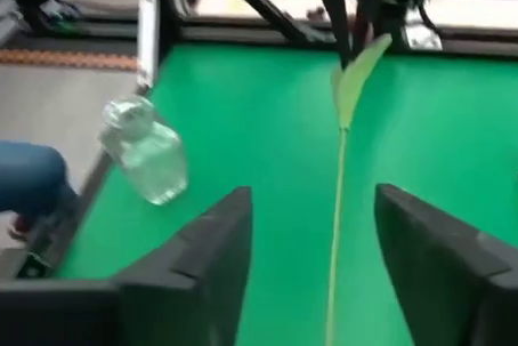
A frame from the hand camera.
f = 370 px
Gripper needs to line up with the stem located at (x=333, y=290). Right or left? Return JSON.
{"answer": "right"}
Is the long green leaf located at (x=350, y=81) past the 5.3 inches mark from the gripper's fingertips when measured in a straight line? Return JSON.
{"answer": true}
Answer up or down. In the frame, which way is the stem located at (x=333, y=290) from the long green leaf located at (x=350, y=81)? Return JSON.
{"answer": "down"}
